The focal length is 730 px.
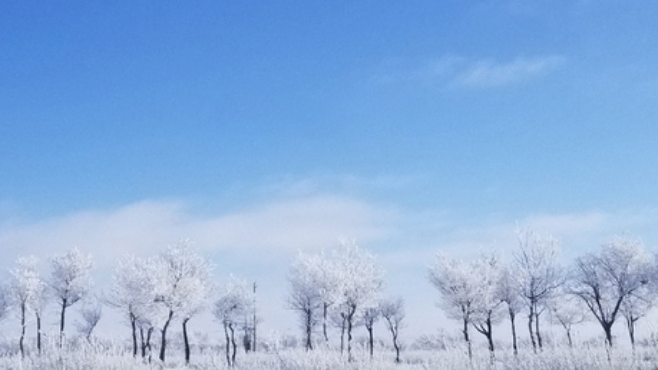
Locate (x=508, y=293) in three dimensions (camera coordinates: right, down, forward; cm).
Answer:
(1162, 700, 4920)

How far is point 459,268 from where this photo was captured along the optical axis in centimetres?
4572

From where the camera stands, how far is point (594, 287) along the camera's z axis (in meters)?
47.6

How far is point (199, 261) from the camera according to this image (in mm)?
45837

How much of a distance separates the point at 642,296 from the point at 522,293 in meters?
10.3

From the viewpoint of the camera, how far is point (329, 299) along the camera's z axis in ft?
147

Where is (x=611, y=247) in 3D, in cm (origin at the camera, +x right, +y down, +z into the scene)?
(1865, 405, 5011)

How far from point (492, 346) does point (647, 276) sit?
14644 mm

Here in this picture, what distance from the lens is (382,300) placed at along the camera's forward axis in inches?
2521

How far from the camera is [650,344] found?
27.9m

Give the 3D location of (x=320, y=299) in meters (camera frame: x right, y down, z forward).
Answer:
(-0.65, 7.29, 47.74)

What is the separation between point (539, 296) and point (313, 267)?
14049 millimetres

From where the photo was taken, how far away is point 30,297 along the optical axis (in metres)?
52.8

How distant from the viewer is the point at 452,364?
20.0 metres

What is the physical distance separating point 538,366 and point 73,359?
11114 mm

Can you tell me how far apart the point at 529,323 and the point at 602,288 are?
21.4ft

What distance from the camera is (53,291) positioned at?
5234 centimetres
